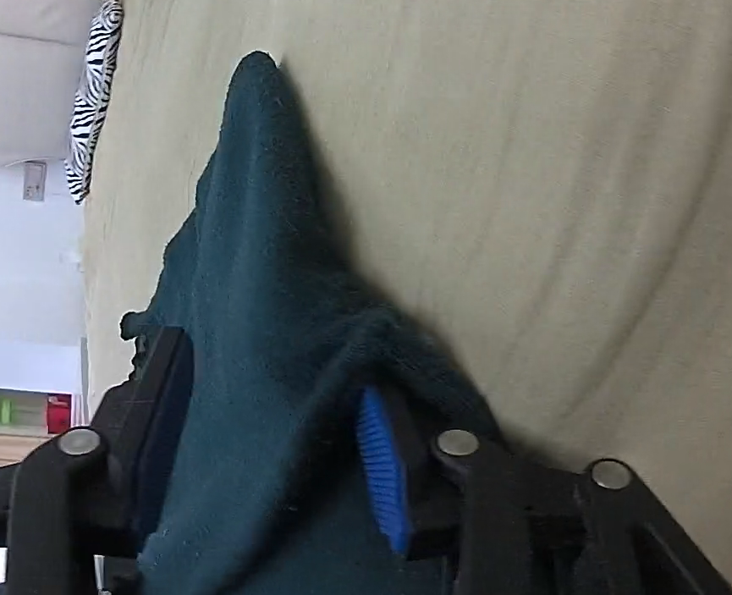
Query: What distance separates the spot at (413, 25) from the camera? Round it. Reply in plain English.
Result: The spot at (413, 25) sits 5 inches from the camera.
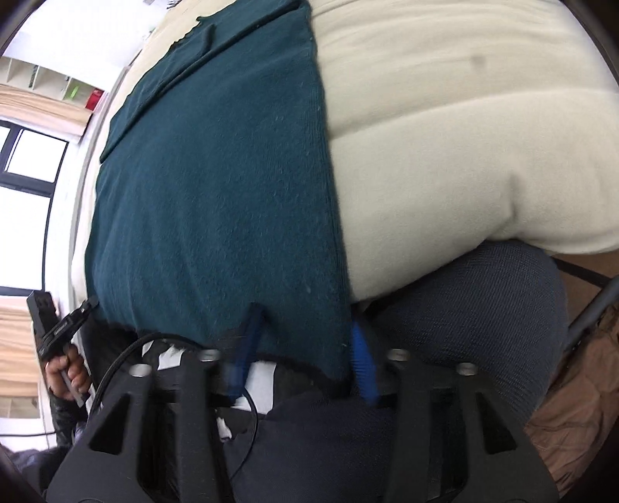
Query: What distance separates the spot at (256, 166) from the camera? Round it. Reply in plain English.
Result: The spot at (256, 166) sits 6 inches from the camera.
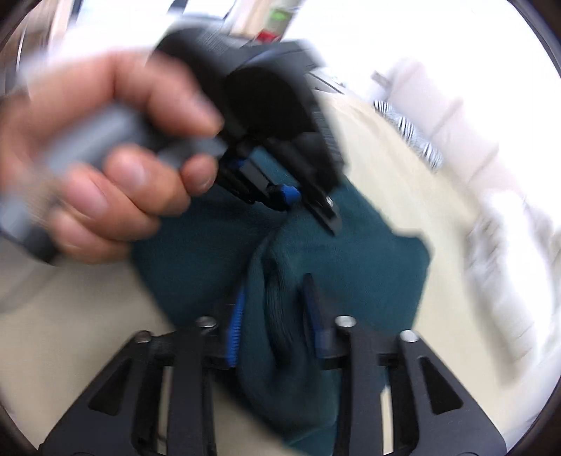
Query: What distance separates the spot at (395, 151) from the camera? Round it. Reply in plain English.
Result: The spot at (395, 151) sits 25 inches from the camera.
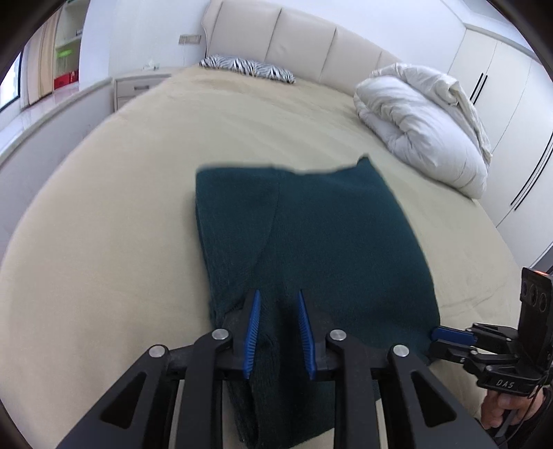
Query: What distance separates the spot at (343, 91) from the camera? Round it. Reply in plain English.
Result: The spot at (343, 91) sits 53 inches from the camera.
